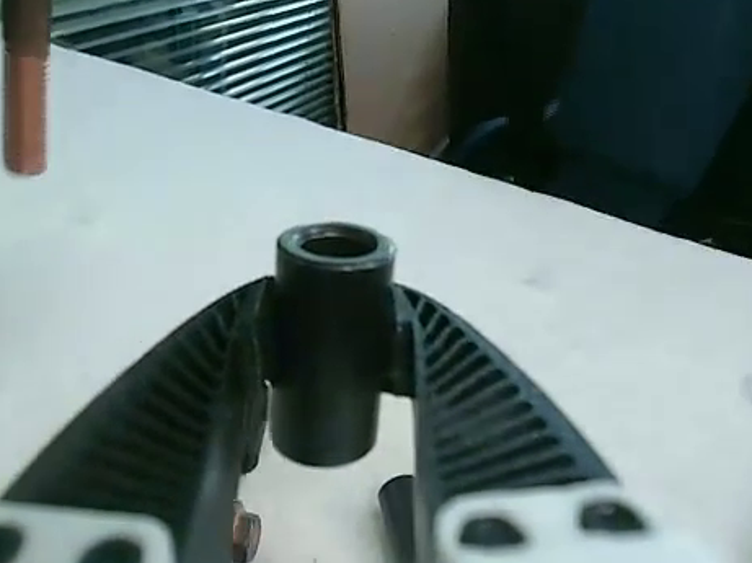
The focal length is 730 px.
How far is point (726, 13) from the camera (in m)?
0.47
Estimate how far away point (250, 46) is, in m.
1.14
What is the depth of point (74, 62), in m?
0.69
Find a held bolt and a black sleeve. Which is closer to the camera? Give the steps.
Held bolt: at (26, 72), depth ≈ 15.8 cm
Black sleeve: at (331, 341), depth ≈ 11.7 cm
Compare the depths: 11.7 < 15.8
Closer to the camera: black sleeve
